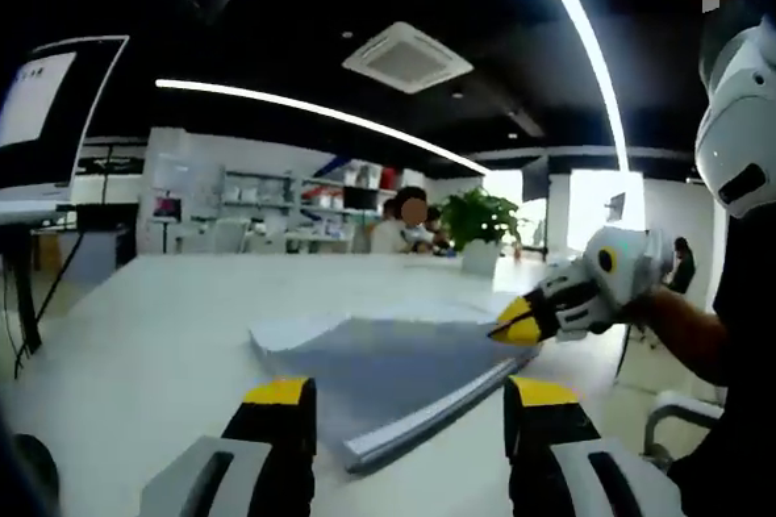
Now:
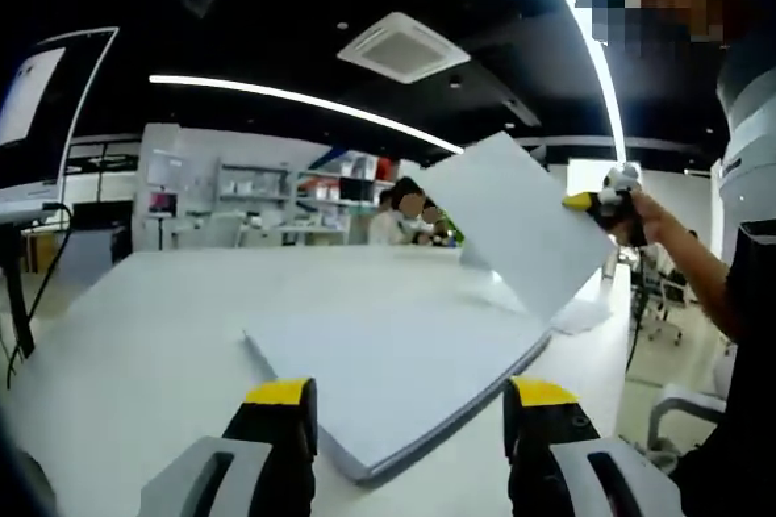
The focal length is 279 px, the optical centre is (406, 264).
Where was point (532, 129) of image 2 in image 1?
[534, 139]
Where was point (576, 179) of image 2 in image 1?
[578, 190]
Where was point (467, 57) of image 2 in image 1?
[470, 67]
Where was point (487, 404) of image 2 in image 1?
[479, 405]
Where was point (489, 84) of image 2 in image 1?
[492, 95]
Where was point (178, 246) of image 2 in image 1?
[182, 251]
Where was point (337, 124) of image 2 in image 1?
[341, 132]
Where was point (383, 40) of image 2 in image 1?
[387, 49]
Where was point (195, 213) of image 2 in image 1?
[200, 218]
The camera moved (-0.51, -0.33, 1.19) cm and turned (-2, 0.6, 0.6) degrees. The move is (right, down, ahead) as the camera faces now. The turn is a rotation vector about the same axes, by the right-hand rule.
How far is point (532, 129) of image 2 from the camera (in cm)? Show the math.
Match in image 1: (534, 139)
Lens distortion: too large to triangulate
Depth by eye ≈ 449.2 cm
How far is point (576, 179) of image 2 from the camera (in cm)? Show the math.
Match in image 1: (578, 190)
Lens distortion: too large to triangulate
Depth by eye ≈ 487.2 cm
